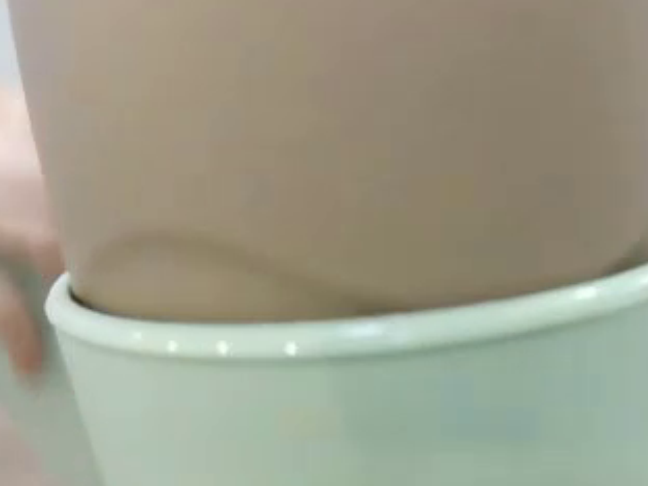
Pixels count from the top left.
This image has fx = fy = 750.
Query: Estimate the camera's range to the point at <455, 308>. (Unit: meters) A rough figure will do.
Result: 0.06 meters
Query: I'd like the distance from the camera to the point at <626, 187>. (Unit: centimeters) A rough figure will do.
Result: 6 centimeters
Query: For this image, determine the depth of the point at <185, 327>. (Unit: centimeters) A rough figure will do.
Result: 6 centimeters
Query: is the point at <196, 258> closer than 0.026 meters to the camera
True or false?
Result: false
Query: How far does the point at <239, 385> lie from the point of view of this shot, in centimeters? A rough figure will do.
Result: 6 centimeters
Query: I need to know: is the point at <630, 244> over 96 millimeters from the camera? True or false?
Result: false
